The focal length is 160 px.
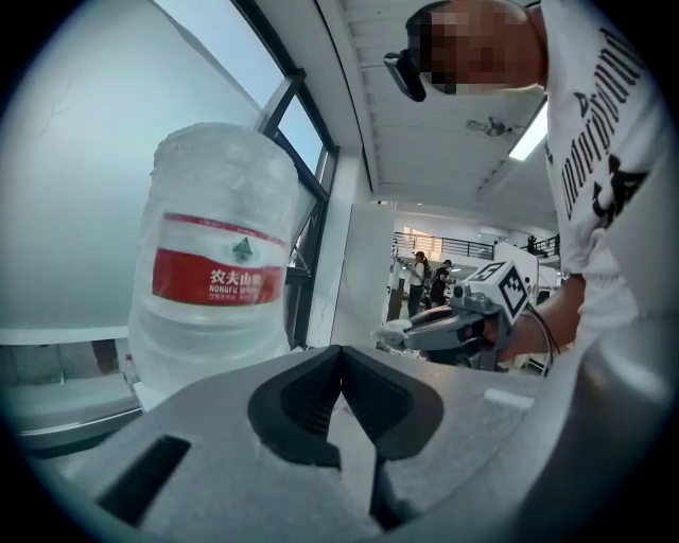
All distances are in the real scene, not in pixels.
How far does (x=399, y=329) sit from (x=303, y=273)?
1328 millimetres

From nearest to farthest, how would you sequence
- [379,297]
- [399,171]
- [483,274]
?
[483,274]
[379,297]
[399,171]

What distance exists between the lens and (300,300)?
155.2 centimetres

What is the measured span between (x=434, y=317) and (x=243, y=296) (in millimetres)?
273

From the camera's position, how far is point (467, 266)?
201.01 inches

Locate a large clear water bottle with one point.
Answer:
[218,285]

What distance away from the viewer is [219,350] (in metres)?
0.168

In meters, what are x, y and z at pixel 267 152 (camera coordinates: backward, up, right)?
(-0.195, 0.174, -0.106)

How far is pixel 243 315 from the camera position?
191 millimetres

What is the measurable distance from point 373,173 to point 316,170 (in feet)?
3.489

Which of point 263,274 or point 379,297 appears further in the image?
point 379,297

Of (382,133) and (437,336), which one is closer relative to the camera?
(437,336)

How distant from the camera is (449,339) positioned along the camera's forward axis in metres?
0.156

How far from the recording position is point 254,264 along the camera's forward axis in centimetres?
19.9

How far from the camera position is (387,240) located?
140.5 cm

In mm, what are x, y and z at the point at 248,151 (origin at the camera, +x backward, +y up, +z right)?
(-173, 162, -124)

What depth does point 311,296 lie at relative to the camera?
5.023ft

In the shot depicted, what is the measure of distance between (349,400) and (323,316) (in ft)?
4.782
